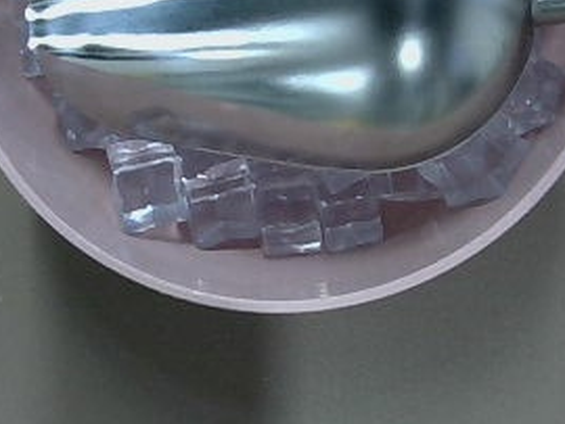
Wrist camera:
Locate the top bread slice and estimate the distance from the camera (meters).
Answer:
There isn't a top bread slice in this view.
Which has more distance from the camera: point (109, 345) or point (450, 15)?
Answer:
Point (109, 345)
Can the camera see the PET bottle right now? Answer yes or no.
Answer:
No
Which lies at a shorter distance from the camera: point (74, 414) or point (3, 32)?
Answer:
Point (3, 32)
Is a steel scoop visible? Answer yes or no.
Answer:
Yes
